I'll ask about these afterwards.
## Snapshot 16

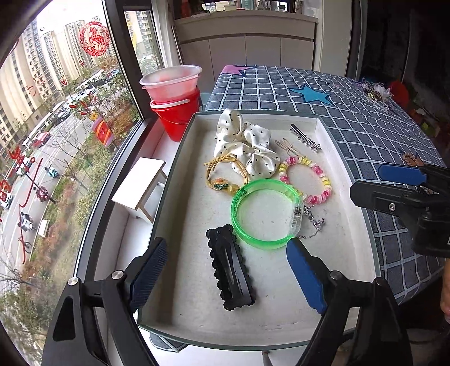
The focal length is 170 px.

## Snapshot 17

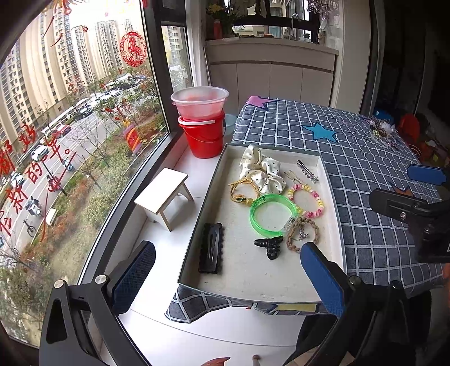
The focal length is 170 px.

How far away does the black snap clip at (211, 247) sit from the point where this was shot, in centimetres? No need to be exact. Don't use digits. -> twenty-three centimetres
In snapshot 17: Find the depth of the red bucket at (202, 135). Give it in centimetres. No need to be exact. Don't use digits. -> one hundred thirteen centimetres
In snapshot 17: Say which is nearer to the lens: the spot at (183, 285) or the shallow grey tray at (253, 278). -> the spot at (183, 285)
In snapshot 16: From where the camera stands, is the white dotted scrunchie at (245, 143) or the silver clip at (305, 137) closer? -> the white dotted scrunchie
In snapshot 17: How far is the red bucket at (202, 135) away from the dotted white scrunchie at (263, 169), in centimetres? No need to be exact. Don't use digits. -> ninety-one centimetres
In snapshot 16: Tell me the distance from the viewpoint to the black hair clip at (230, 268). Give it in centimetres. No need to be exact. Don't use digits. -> fifteen centimetres
